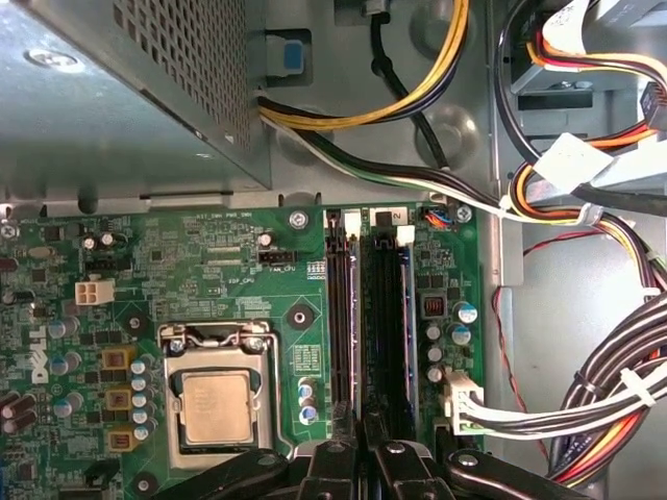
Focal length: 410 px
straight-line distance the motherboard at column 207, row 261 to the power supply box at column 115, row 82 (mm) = 128
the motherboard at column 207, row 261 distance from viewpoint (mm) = 187
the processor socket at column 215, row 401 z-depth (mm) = 182
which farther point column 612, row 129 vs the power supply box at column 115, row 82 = point column 612, row 129
